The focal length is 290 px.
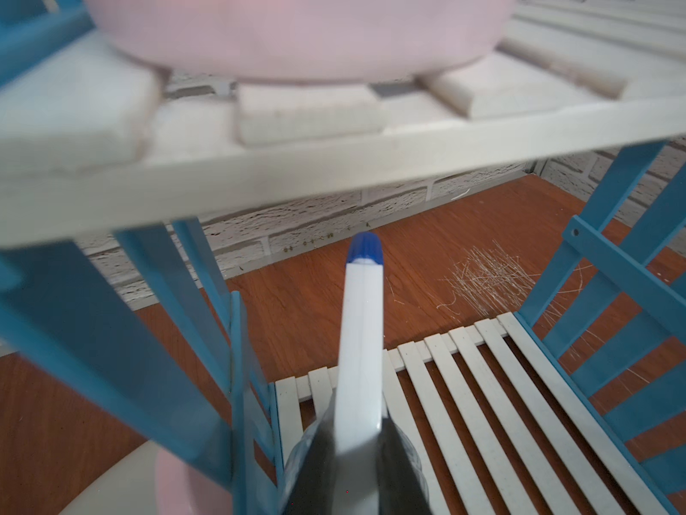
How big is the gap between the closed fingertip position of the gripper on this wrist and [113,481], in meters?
0.189

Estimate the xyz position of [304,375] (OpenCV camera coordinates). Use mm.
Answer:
(-40, 116, 302)

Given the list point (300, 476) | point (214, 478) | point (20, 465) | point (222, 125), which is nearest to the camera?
point (222, 125)

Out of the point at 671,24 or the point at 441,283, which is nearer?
the point at 671,24

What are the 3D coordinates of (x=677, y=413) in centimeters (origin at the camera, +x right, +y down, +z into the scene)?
(23.5, 10.2, 18.7)

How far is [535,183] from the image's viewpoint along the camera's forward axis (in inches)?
21.52

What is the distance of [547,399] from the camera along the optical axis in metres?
0.268

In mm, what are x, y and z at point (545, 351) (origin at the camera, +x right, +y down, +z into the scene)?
(209, 91, 285)

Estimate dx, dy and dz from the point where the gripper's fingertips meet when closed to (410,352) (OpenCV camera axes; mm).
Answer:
(66, 41, 205)

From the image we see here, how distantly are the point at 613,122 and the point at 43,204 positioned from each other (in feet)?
0.288

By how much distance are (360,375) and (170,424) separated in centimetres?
5.6

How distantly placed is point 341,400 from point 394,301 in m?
0.291

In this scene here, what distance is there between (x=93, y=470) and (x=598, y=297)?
1.481 feet

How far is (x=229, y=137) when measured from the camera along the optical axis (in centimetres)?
4.2

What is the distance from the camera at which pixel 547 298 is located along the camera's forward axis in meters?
0.279

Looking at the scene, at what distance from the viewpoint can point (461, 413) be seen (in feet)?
0.851

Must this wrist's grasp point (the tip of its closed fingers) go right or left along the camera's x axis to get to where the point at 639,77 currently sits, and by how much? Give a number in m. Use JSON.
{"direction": "right", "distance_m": 0.047}

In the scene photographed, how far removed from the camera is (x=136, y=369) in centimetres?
7.3

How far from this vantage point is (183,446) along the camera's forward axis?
0.298 feet

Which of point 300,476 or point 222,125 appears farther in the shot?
point 300,476

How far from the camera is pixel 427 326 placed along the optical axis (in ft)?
1.105

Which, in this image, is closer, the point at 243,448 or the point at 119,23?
the point at 119,23

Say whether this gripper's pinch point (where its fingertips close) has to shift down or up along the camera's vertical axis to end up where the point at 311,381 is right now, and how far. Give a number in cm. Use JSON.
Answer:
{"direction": "down", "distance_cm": 6.1}

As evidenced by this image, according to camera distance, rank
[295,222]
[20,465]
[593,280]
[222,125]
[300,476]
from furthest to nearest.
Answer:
[295,222], [20,465], [593,280], [300,476], [222,125]

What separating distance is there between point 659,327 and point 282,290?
1.175 ft

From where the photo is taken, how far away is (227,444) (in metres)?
0.129

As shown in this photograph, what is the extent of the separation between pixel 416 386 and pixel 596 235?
195 millimetres
